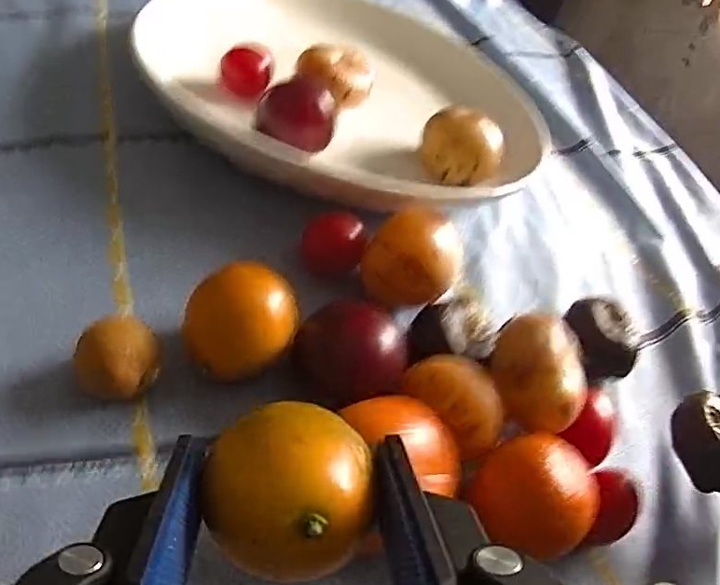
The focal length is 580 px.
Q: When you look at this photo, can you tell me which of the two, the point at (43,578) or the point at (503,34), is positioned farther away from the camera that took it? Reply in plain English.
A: Probably the point at (503,34).
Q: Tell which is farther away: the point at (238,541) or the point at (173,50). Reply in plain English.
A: The point at (173,50) is further away.
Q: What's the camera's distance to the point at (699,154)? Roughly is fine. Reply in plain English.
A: Maybe 1370mm.
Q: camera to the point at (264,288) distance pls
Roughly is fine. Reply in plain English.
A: Around 185mm.
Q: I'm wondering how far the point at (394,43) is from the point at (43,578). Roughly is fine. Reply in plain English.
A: Close to 420mm.
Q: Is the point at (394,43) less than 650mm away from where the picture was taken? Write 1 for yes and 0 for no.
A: 1
